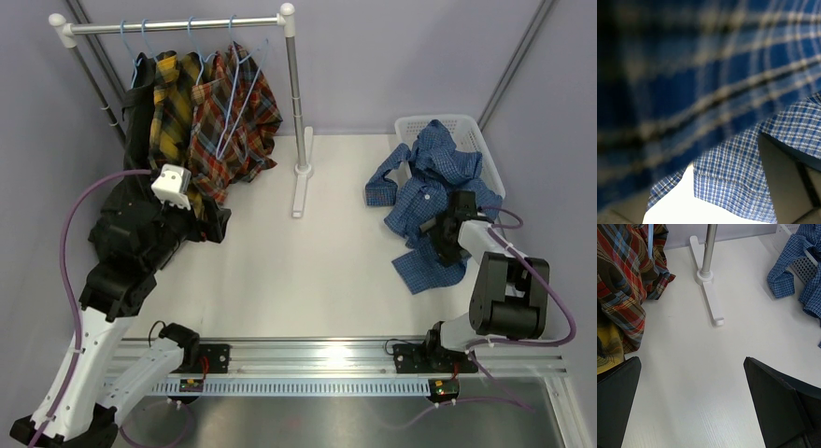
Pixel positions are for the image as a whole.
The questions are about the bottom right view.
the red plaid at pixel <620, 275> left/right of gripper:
Left
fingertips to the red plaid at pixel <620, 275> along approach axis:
11.3 cm
